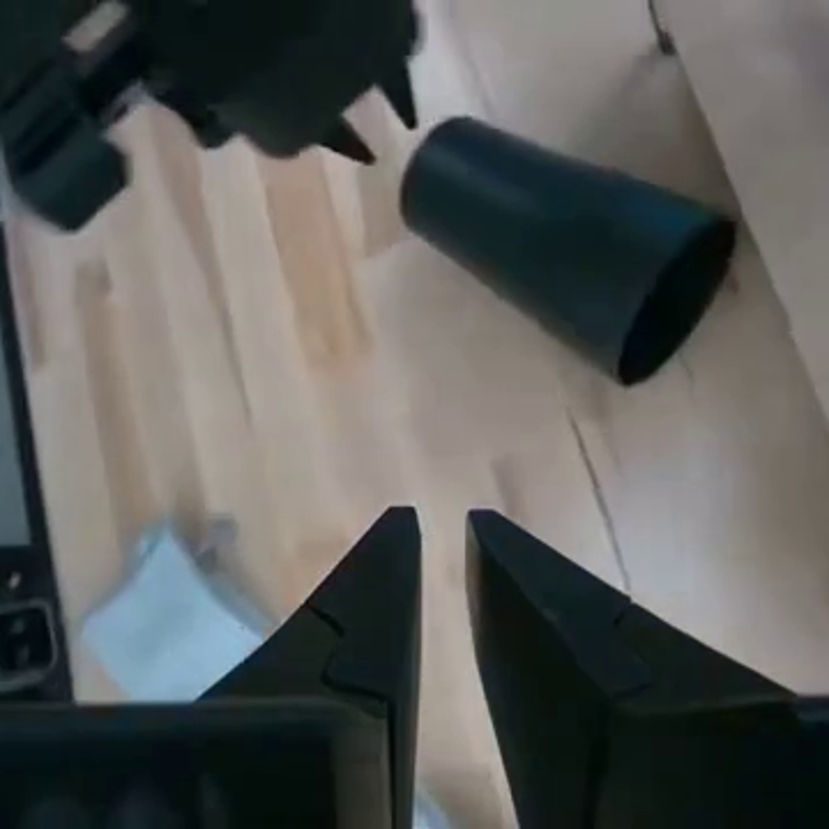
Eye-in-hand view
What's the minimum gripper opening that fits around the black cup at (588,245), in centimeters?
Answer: About 6.3 cm.
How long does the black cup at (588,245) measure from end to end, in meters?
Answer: Looks like 0.144 m.
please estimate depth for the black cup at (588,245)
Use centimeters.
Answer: It's roughly 28.8 cm from the lens.
